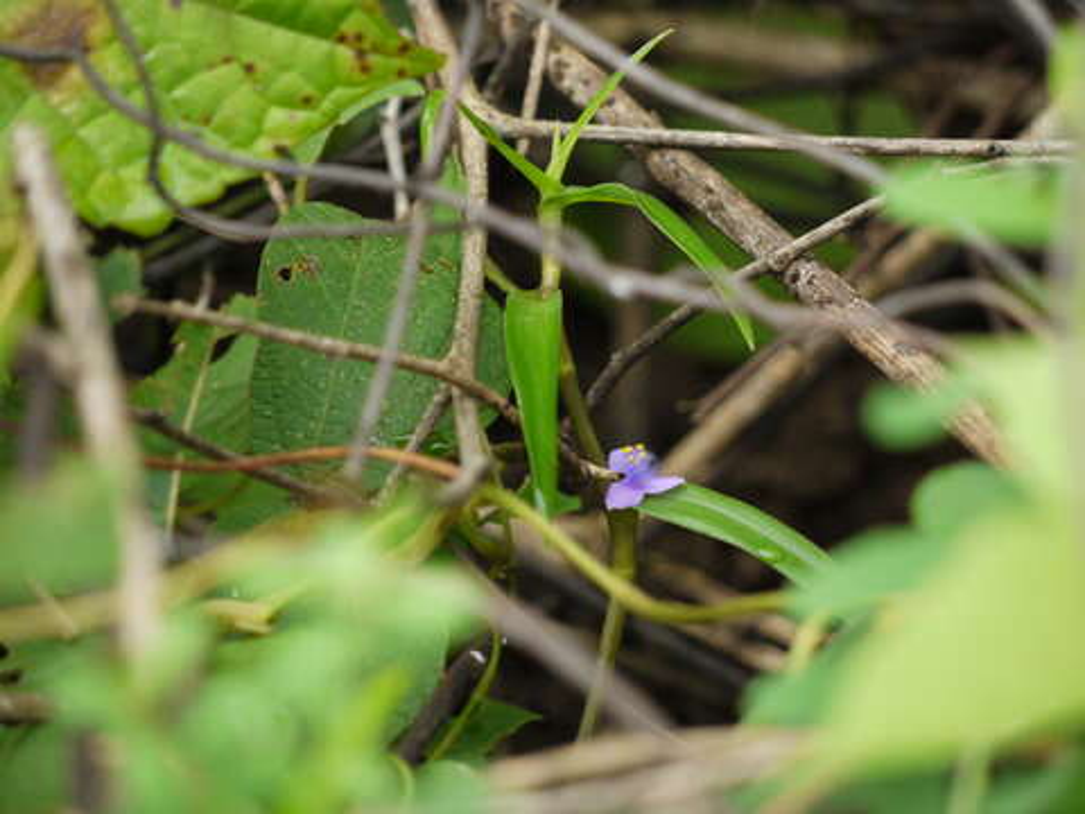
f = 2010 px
1. Determine whether the blurred green leaf near <353, 315> is located at a distance greater than 80 centimetres from the camera.
No
2. Is the small leaf near <536, 385> nearer the camera than the green stem near <627, 586> is?
No
3. If I drew a straight line from the surface at <1059, 383> to the green stem near <627, 586>, how long would it be, in cm?
7.8 centimetres
4. i need the depth for the dry stick near <783, 143>
(Unit: cm)
33.3 centimetres
5. does the surface at <1059, 383> sit further than 40 centimetres away from the lens
No
6. Work out whether the surface at <288, 616> or the surface at <292, 396> is the more distant one.
The surface at <292, 396>
